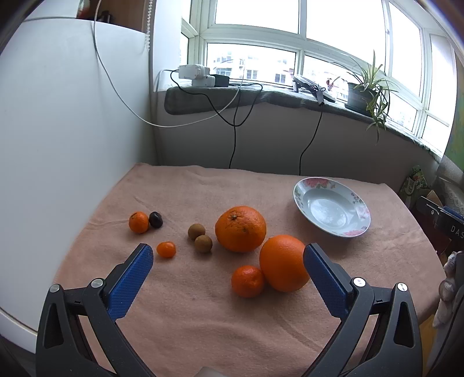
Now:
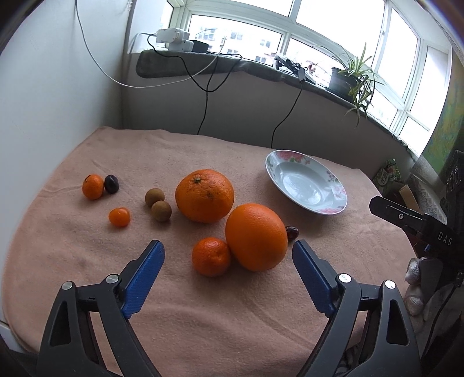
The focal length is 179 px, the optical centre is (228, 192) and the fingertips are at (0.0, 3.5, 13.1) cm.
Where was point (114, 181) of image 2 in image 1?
[158, 217]
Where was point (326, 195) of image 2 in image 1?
[350, 217]
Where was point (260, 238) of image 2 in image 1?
[288, 264]
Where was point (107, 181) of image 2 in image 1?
[152, 217]
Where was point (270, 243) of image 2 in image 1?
[297, 268]
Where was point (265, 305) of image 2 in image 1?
[293, 321]
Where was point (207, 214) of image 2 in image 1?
[244, 245]
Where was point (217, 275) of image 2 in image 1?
[253, 296]
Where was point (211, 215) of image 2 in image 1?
[247, 246]
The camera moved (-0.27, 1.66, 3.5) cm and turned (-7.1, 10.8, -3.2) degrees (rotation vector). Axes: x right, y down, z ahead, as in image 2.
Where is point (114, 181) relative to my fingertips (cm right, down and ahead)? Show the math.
Match in image 1: (158, 217)
Lens distortion: too large to triangulate
Depth ~ 22.0 cm
Right of the camera ~ -16.5 cm
Down from the camera ~ -1.6 cm
From the fingertips = (right, down, depth) - fingertips = (-16.5, -1.6, 22.0) - (0.0, 3.5, 13.1) = (-16.5, -5.1, 8.9) cm
If I closed now, would that point be between the fingertips? no
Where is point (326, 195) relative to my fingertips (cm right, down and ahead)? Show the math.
Match in image 1: (350, 217)
Lens distortion: too large to triangulate
Depth ~ 31.5 cm
Right of the camera ~ 19.3 cm
Down from the camera ~ 0.4 cm
From the fingertips = (right, down, depth) - fingertips = (19.3, 0.4, 31.5) - (0.0, 3.5, 13.1) = (19.3, -3.1, 18.4) cm
If I closed now, would that point be between the fingertips? no
